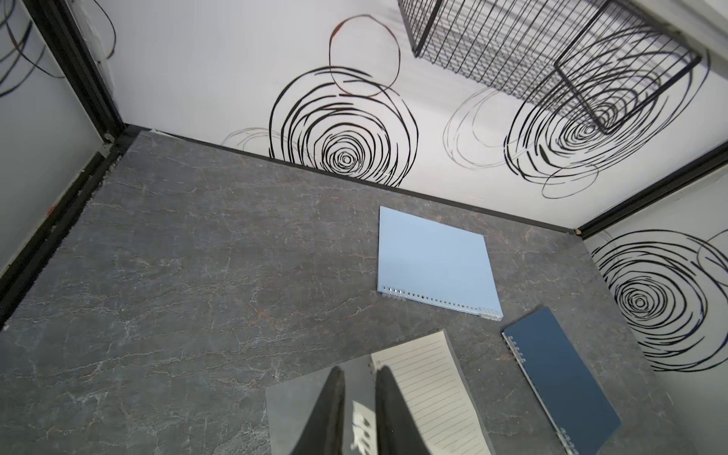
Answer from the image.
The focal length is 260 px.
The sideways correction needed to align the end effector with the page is 3.7 in right.
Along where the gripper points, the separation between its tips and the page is 8.4 in.
